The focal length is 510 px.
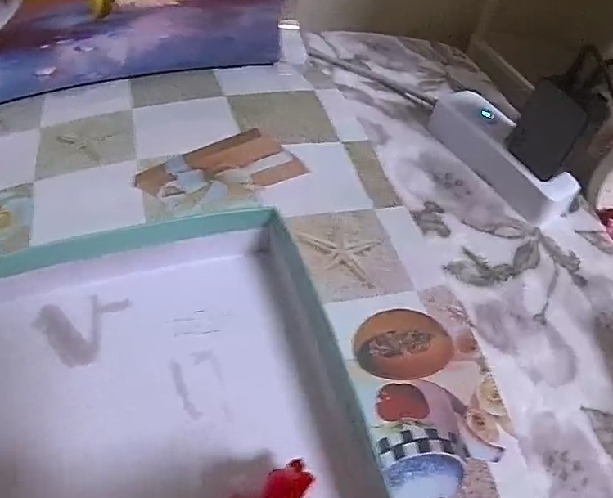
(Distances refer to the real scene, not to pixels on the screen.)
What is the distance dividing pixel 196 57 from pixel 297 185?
0.527 ft

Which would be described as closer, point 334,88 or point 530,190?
point 530,190

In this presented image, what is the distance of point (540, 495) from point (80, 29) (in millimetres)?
424

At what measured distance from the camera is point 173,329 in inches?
8.91

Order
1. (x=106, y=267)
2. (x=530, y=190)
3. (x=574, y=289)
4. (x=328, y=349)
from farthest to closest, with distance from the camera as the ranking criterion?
1. (x=530, y=190)
2. (x=574, y=289)
3. (x=106, y=267)
4. (x=328, y=349)

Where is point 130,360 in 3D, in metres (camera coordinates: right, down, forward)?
(-0.079, 0.048, 0.212)

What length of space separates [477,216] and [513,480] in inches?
6.76

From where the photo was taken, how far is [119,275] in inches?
9.46

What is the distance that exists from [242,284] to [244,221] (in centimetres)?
3.2

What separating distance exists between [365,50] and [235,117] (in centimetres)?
18.2

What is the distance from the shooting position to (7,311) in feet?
0.72

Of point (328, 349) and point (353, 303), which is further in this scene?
point (353, 303)

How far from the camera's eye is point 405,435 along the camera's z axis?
0.696 ft

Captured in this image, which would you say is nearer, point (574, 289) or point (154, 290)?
point (154, 290)

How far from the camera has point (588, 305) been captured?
0.950ft

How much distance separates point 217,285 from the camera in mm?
246

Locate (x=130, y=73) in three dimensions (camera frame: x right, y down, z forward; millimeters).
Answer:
(-133, -147, 368)

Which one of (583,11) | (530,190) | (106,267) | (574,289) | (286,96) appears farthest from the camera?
(583,11)

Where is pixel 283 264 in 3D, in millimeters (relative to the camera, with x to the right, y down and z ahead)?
(-11, 8, 245)

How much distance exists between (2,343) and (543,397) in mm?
276

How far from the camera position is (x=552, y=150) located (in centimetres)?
30.1

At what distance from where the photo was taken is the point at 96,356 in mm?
211

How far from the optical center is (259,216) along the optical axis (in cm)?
24.8
